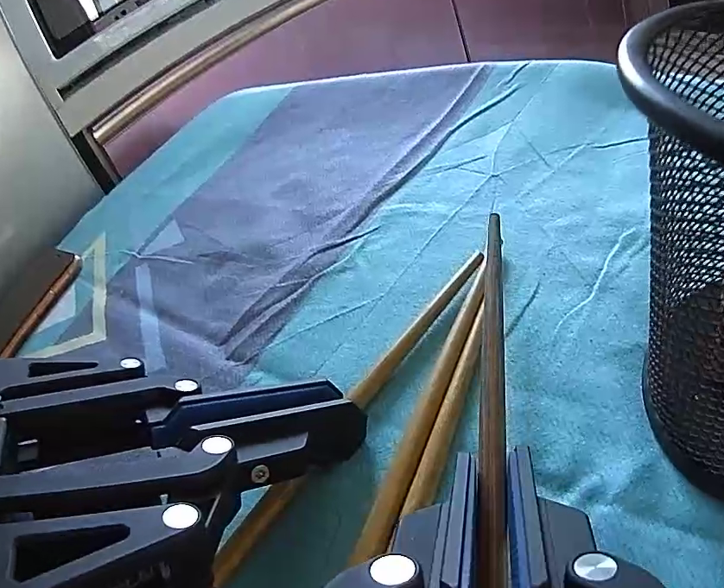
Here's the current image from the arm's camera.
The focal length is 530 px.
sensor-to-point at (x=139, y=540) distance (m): 0.086
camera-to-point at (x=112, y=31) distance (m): 0.696
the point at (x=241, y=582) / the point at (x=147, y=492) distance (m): 0.055
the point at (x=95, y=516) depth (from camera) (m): 0.091
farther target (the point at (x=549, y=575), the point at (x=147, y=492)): point at (x=147, y=492)
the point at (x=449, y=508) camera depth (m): 0.096
